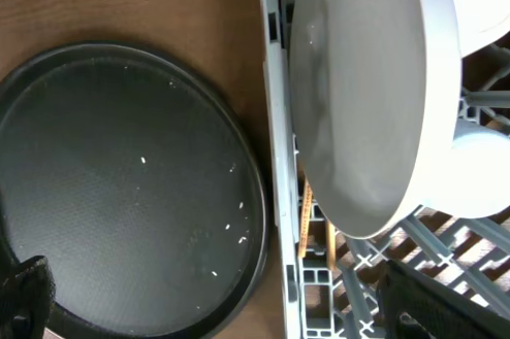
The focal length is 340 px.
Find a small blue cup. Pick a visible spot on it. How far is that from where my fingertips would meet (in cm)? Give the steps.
Where the fingertips would meet: pixel (210, 275), depth ≈ 9.5 cm
Small blue cup: pixel (488, 169), depth ≈ 20.1 cm
Ahead = object depth - fingertip depth = 20.1 - 9.5 = 10.6 cm
Right of the fingertips ≈ 16.9 cm
Down from the fingertips ≈ -2.5 cm
Straight-line distance = sqrt(ahead^2 + right^2 + down^2) = sqrt(10.6^2 + 16.9^2 + (-2.5)^2) = 20.1 cm
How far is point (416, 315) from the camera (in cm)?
7.8
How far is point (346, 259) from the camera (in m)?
0.337
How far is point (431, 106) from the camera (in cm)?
12.2
